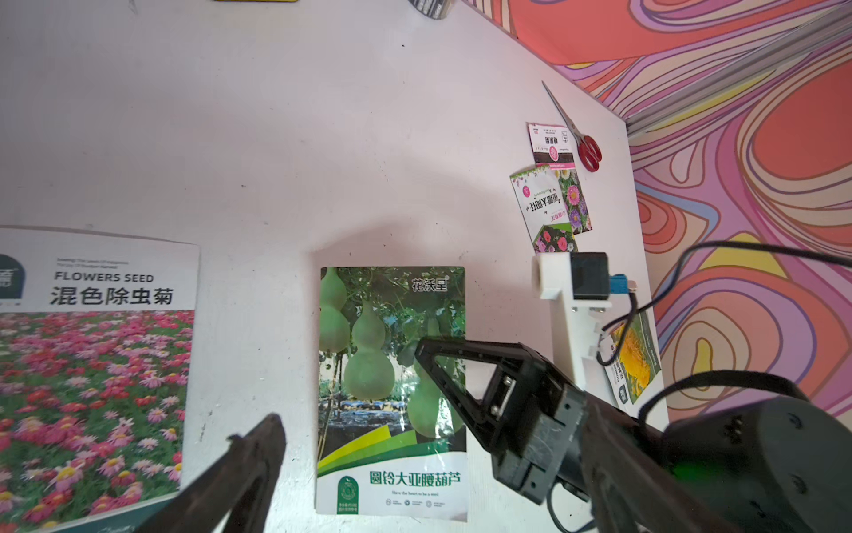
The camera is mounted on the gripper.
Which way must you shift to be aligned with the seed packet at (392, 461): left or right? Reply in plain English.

Left for the seed packet at (392, 461).

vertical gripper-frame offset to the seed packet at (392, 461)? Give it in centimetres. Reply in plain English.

A correction of 13.7 cm down.

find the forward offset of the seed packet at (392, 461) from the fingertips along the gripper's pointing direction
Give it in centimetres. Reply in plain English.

That'd be 7.3 cm.

